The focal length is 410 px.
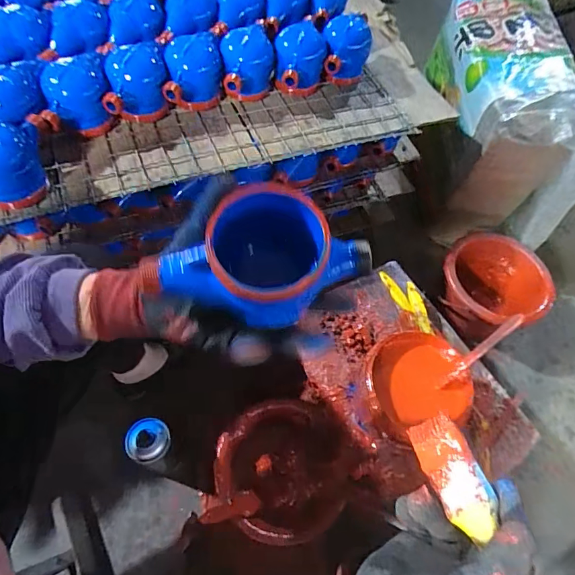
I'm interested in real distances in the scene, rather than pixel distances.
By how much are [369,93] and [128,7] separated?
0.407 m

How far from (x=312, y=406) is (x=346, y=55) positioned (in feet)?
1.976

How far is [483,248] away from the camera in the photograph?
3.018 feet

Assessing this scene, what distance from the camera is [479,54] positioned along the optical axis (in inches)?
34.95

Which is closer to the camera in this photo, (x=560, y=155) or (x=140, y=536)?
(x=140, y=536)

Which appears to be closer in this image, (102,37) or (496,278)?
(102,37)

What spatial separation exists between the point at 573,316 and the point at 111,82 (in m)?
1.083

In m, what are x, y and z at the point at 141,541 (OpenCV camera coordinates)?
(-0.240, 0.417, 0.677)

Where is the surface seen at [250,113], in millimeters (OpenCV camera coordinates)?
(-60, -285, 674)

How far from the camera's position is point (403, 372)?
596 mm

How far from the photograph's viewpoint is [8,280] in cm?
34.3

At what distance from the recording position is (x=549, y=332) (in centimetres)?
95.4

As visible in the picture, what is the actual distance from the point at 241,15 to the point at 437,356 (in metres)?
0.633

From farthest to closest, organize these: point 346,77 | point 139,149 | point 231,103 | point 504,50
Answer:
point 504,50 > point 346,77 > point 231,103 > point 139,149

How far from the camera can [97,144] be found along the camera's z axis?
1.913 feet

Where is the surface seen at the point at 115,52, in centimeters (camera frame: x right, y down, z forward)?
(-24.0, -32.7, 57.5)

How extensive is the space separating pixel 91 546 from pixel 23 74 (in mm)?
695

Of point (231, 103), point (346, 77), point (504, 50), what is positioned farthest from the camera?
point (504, 50)

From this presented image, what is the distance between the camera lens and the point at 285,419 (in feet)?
2.434

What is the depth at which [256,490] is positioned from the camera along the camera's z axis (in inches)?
27.63

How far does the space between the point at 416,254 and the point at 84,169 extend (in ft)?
2.738

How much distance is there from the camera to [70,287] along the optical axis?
0.351m

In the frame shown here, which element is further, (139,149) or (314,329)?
(314,329)
